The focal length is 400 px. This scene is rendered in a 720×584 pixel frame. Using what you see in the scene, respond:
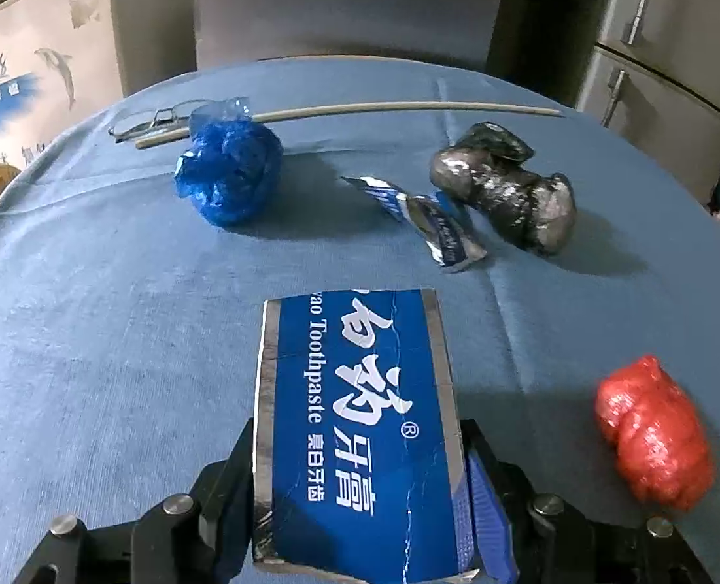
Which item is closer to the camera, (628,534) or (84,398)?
(628,534)

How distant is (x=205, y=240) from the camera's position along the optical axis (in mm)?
246

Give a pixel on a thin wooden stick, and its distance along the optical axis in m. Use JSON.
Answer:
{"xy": [360, 109], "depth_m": 0.409}

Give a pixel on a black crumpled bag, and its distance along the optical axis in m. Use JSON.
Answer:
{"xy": [516, 191], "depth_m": 0.247}

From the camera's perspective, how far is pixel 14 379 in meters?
0.161

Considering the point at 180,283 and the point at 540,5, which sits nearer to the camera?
the point at 180,283

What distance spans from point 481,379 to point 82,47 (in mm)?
1054

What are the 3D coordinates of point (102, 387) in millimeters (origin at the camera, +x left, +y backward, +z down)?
(129, -168, 46)

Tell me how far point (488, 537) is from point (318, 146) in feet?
1.085

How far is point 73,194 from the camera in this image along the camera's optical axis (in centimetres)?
27.8

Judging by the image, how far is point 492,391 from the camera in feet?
0.616

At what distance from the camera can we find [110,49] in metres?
0.670

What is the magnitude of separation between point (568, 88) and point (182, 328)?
0.967 m

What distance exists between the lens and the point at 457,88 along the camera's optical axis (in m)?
0.519

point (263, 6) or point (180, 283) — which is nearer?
point (180, 283)

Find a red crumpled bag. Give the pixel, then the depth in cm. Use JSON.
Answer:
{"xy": [654, 439], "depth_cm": 13.5}

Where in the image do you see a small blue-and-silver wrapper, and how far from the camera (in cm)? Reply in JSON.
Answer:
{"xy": [438, 223], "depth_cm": 23.3}

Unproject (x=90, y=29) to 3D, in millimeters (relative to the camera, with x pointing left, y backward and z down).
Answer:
(609, -618, -623)

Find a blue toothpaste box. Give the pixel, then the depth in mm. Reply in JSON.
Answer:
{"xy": [356, 432], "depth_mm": 98}

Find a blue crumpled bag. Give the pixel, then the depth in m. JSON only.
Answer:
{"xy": [229, 171], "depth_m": 0.223}

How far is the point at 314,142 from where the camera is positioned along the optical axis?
1.137 ft

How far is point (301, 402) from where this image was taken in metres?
0.102

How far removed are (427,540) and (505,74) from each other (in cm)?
151.0
